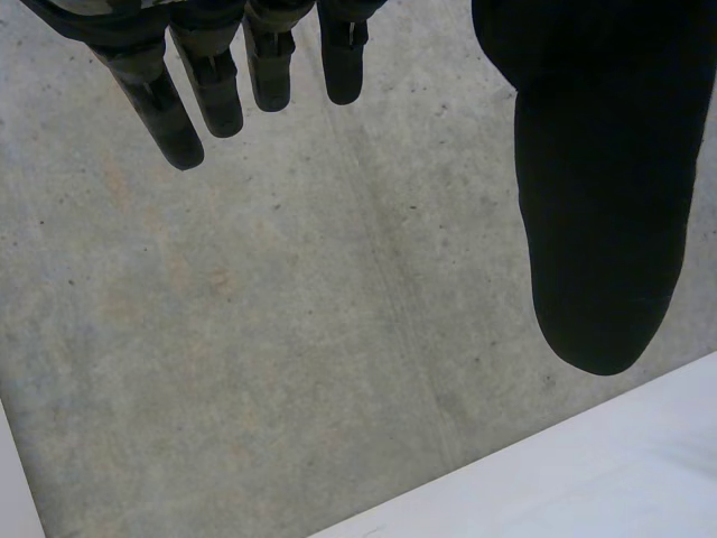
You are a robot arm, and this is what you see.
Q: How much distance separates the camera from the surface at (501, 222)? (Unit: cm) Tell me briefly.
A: The depth of the surface at (501, 222) is 75.1cm.
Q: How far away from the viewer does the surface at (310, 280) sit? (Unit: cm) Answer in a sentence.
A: Relative to the camera, the surface at (310, 280) sits at a depth of 68.2cm.
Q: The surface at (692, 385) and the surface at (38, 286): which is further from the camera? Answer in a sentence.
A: Of the two, the surface at (692, 385) and the surface at (38, 286), the farther is the surface at (692, 385).
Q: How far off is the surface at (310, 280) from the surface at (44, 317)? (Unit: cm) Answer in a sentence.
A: From the surface at (44, 317) to the surface at (310, 280) it is 37.6cm.
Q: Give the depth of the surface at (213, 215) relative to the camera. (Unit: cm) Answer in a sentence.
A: From the viewpoint of this photo, the surface at (213, 215) is 66.0cm away.
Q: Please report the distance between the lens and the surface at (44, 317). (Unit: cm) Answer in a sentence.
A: In camera coordinates, the surface at (44, 317) has a depth of 61.0cm.
